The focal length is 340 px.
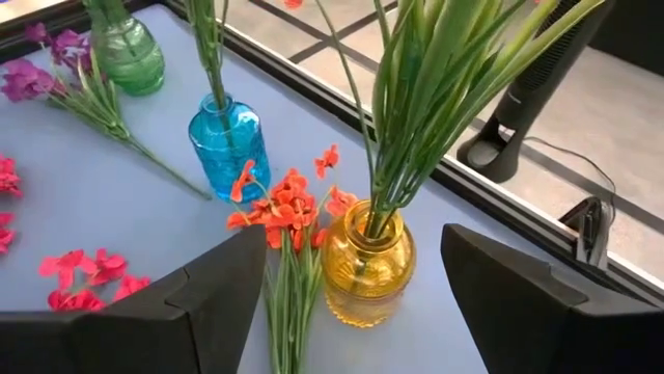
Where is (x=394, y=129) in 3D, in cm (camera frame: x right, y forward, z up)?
(2.8, 14.3, 2.3)

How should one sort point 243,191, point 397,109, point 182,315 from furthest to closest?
point 243,191 → point 397,109 → point 182,315

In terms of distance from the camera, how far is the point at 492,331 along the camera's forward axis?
0.082m

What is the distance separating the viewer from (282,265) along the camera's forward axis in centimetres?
28.3

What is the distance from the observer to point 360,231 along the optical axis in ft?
0.643

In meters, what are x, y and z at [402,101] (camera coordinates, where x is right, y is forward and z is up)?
(0.029, 0.134, 0.033)

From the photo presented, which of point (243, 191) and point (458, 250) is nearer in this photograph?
point (458, 250)

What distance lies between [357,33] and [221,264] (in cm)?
218.7

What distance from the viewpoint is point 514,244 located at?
0.320m

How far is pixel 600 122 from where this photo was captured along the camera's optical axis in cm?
167.7

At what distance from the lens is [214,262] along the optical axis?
7.6cm

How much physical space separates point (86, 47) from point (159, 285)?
494 millimetres

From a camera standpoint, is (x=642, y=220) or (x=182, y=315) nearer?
(x=182, y=315)

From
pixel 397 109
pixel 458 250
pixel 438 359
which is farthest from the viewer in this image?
pixel 438 359

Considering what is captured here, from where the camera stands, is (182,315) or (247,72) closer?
(182,315)

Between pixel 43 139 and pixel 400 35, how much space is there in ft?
1.492

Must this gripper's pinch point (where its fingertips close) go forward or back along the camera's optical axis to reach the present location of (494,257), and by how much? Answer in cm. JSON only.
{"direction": "back", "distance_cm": 2.8}

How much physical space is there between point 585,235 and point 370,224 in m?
0.238

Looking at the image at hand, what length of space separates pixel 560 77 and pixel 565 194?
0.587m

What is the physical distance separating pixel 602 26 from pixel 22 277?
2764 millimetres

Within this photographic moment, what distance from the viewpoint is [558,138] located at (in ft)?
5.263

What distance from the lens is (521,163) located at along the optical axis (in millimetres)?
1507

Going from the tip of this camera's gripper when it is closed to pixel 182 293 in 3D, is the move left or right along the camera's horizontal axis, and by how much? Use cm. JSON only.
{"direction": "left", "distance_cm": 3.8}

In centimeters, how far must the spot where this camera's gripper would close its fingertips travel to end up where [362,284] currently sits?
10.4

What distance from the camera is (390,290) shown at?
0.206 metres

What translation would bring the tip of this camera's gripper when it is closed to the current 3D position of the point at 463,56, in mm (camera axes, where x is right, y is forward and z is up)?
(37, 9, 63)

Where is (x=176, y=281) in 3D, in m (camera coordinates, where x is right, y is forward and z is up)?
(-0.030, 0.067, -0.019)
